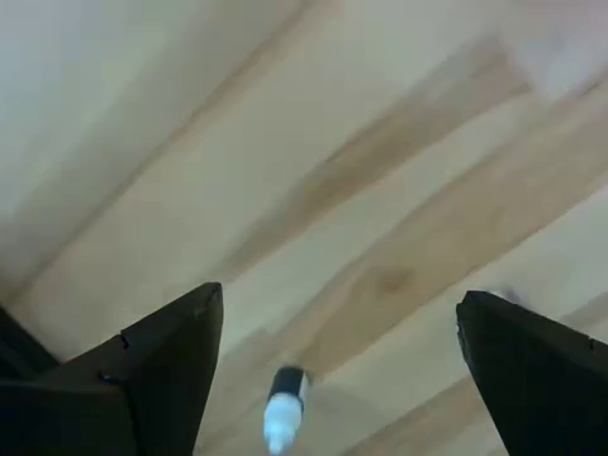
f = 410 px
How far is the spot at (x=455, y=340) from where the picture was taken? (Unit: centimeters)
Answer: 20.3 cm
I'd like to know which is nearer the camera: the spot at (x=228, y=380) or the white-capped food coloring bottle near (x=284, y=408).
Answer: The white-capped food coloring bottle near (x=284, y=408)
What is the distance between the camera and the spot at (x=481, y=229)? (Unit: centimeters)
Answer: 18.7 cm
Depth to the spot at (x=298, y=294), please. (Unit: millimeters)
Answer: 211 mm
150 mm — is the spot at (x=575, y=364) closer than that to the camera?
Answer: Yes
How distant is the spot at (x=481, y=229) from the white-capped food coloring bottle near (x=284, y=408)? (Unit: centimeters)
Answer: 12.4 cm
